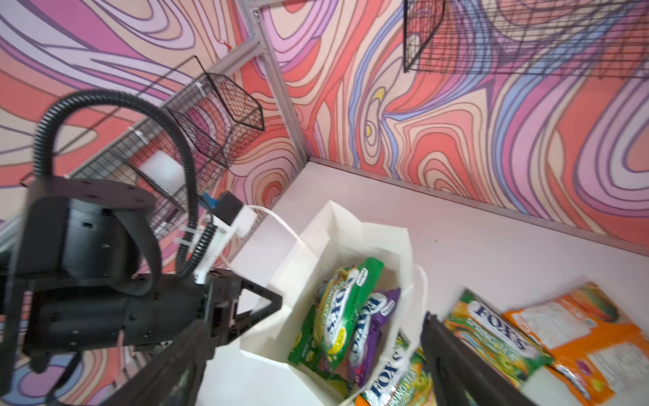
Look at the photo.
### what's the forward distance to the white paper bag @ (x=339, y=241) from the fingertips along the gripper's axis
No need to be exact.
about 0.25 m

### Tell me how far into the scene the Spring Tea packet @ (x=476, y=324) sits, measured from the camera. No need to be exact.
about 0.39 m

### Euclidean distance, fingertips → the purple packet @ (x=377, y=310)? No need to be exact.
about 0.24 m

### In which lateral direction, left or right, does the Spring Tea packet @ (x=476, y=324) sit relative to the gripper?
right

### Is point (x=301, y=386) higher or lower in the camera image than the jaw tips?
lower

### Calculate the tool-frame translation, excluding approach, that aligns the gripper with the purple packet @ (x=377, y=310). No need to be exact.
right: 0.09 m, down: 0.17 m

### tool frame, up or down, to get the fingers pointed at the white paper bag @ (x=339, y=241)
down

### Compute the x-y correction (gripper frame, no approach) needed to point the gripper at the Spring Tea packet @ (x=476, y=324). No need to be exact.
right: 0.29 m, down: 0.27 m

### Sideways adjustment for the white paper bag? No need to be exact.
right: 0.05 m

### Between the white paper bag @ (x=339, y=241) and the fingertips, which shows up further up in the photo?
the white paper bag @ (x=339, y=241)

